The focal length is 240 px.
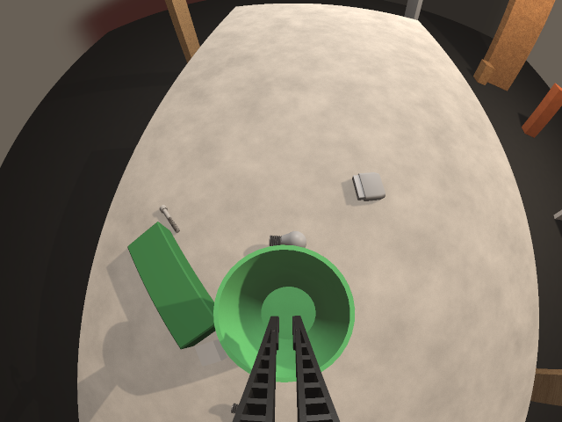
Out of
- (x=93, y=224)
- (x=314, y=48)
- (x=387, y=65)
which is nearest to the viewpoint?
(x=387, y=65)

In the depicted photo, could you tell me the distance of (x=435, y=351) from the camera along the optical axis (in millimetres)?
184

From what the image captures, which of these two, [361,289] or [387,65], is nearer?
[361,289]

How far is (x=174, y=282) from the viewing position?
0.665ft

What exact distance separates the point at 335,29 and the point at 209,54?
0.318m

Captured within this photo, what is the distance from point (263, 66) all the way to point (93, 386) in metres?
0.588

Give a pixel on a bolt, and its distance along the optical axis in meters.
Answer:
(169, 218), 0.260 meters

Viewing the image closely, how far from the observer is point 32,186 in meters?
1.346

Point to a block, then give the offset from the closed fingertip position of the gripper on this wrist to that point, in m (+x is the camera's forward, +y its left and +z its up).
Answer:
(173, 286), offset (0.082, 0.105, -0.012)

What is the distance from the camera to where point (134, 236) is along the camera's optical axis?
26.1cm

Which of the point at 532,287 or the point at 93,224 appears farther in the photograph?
the point at 93,224

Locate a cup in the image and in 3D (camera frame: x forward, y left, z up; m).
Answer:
(284, 295), at (0.221, -0.003, -0.083)

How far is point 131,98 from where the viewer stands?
1.616 meters

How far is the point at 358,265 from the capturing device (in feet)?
0.762

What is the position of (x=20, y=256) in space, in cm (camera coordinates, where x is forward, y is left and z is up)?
(105.3, 214.7, -37.3)

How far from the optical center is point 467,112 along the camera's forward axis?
326mm

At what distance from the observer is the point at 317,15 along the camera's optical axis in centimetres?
51.6

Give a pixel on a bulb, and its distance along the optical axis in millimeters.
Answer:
(289,239), 227 millimeters

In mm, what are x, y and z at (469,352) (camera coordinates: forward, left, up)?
(175, -217, -162)

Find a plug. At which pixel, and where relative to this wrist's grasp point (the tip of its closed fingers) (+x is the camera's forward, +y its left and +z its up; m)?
[369,186], offset (0.138, -0.099, 0.087)

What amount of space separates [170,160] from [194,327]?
0.229 meters

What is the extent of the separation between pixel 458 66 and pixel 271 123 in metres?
2.693
